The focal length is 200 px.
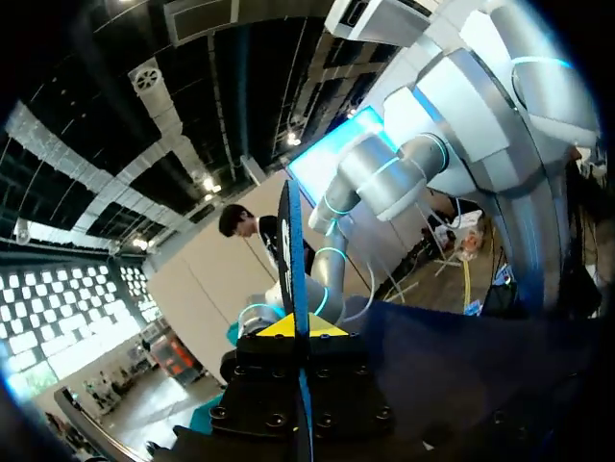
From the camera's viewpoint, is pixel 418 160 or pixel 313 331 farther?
pixel 418 160

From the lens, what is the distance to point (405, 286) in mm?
2121

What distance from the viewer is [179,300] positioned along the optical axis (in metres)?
2.021

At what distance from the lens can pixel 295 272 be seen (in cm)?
9.7

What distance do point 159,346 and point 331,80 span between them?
8231 mm

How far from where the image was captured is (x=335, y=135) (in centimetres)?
158.3

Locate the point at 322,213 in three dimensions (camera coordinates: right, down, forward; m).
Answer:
(0.050, -0.069, 0.621)

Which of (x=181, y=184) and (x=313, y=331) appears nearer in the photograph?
(x=313, y=331)

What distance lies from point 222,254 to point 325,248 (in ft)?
5.954

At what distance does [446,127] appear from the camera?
0.339 meters

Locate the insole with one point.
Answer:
(291, 241)

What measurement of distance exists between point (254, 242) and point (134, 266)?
7375 millimetres

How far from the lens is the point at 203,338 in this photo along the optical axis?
203.3cm

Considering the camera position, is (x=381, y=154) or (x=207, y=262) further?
(x=207, y=262)

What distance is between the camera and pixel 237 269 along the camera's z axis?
2119 mm

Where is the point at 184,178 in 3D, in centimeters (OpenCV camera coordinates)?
(-386.7, -182.7, 549.7)

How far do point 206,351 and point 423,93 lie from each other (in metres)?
2.897

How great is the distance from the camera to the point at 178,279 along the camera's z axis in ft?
6.680
